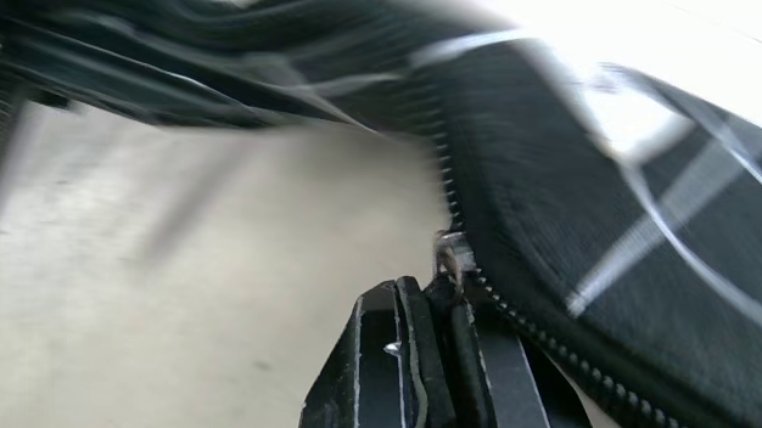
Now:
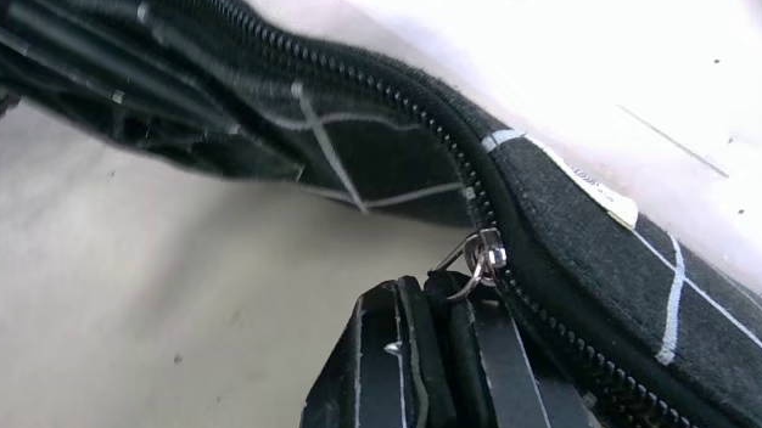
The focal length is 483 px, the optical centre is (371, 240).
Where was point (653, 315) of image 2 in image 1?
on the gripper
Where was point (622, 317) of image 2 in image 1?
on the gripper
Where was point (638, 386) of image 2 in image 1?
on the gripper
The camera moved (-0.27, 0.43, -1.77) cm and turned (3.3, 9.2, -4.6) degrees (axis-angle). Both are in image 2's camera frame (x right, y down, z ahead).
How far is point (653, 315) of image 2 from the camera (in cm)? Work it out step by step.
In image 1: it moves with the camera, so can't triangulate
Estimated depth ≈ 6.8 cm
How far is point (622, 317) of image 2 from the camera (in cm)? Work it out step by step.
In image 1: it moves with the camera, so can't triangulate
Estimated depth ≈ 6.6 cm
